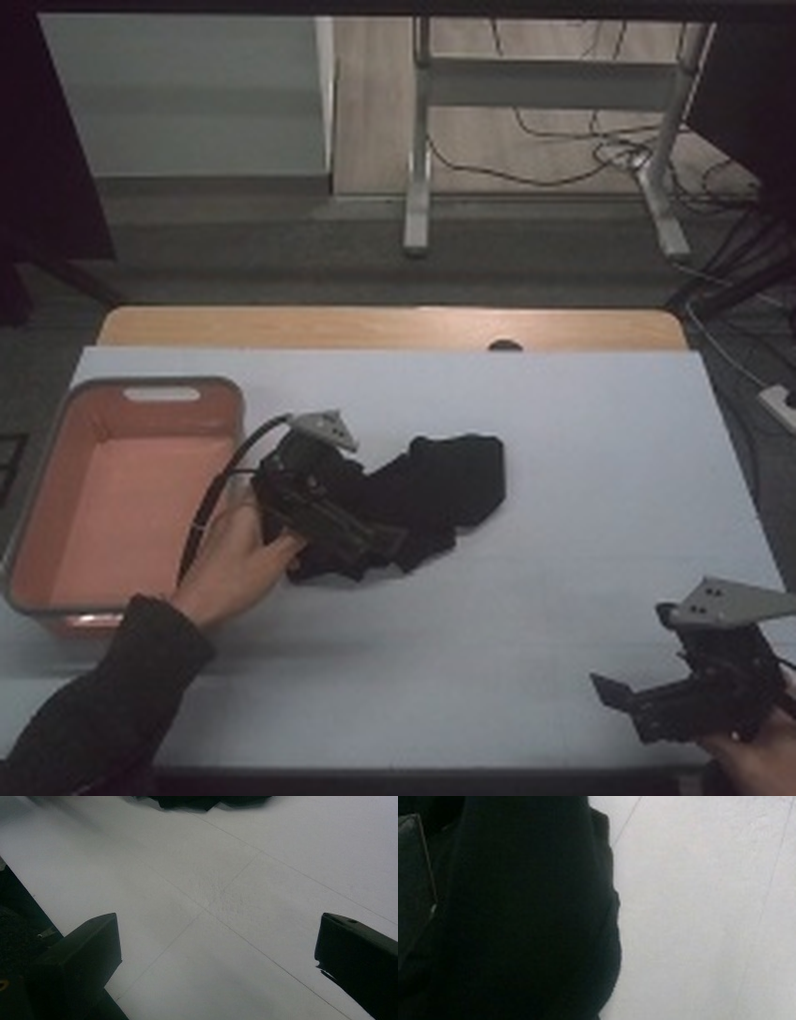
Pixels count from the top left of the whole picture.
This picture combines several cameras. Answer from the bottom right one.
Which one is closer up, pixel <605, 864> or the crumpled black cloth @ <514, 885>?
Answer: crumpled black cloth @ <514, 885>
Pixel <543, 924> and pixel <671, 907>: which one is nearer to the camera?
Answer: pixel <543, 924>
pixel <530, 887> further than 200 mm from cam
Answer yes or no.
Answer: no
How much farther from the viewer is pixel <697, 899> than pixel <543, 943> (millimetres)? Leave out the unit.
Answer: 98
